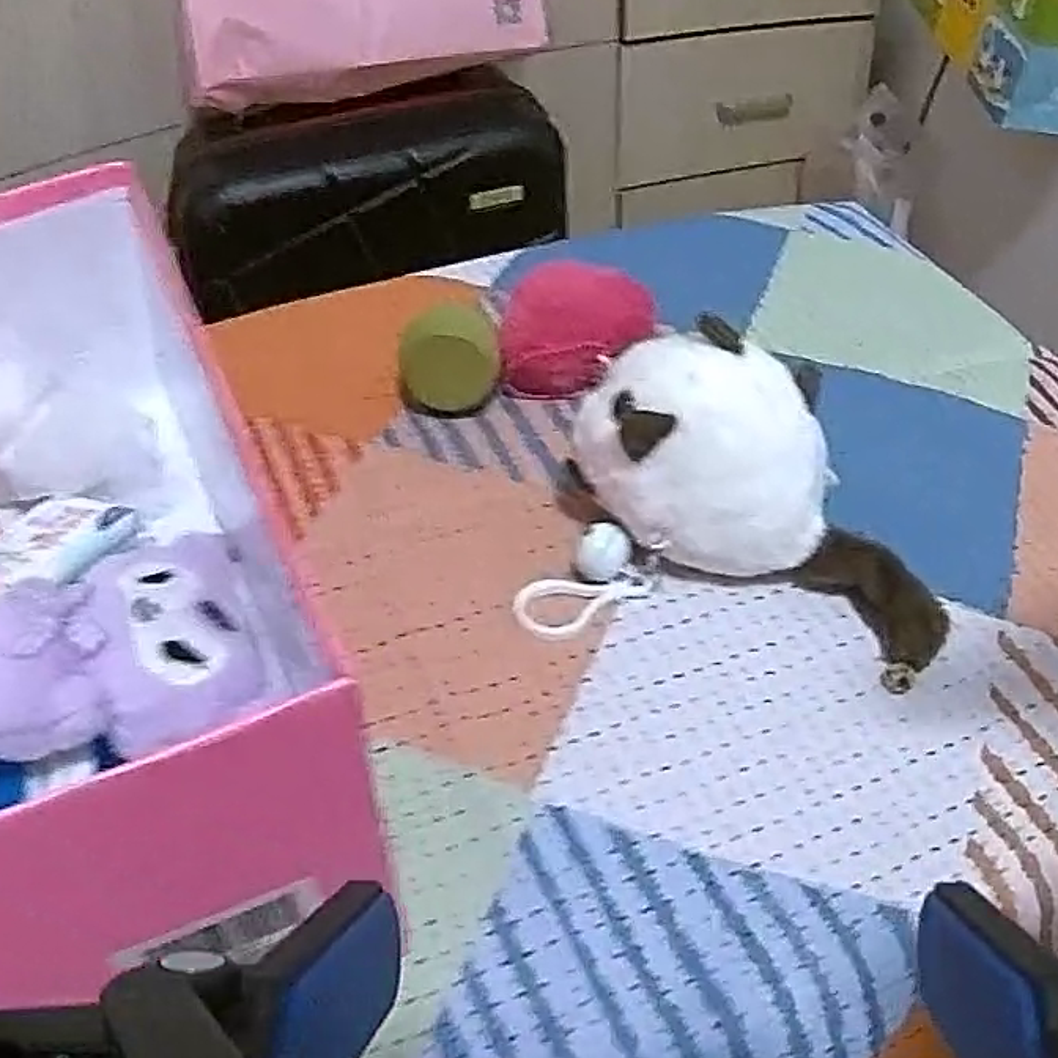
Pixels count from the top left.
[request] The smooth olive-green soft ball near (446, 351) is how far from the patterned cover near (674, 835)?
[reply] 8.3 inches
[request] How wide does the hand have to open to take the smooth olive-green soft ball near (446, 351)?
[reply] 1.5 inches
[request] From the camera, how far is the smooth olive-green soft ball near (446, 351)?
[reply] 16.9 inches
